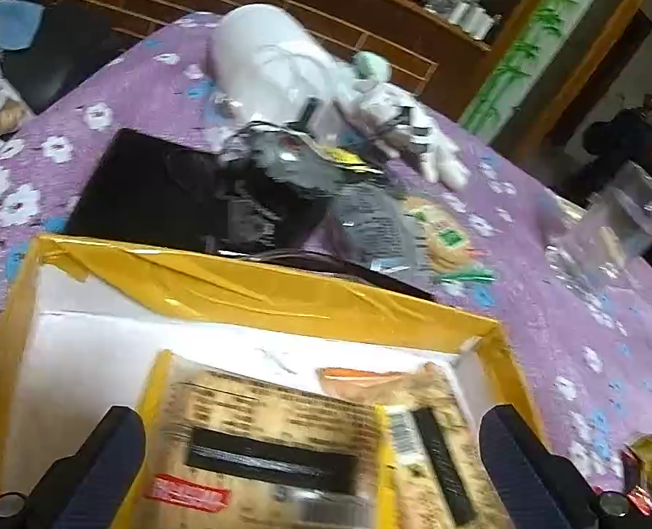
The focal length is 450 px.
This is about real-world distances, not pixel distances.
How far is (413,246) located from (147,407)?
0.183 metres

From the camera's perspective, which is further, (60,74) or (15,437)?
(60,74)

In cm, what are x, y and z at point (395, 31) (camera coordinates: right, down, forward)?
(16.7, -55.5, 96.6)

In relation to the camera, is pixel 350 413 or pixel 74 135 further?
pixel 74 135

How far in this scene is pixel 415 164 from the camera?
42.0cm

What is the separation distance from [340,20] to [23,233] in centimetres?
95.5

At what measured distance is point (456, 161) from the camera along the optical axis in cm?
43.9

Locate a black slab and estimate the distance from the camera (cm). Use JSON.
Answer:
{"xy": [165, 194], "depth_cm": 24.1}

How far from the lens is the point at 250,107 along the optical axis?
0.976ft

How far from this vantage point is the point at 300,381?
197mm

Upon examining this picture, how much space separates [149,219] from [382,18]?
934mm

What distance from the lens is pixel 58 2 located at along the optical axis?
2.739ft

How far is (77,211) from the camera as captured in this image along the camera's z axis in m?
0.204

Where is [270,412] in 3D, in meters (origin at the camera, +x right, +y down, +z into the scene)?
(-0.020, 0.052, 0.154)

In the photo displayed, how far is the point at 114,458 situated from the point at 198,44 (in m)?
0.380

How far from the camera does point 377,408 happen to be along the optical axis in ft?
0.592

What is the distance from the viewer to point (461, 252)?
0.336 metres

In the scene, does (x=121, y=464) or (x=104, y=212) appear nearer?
(x=121, y=464)
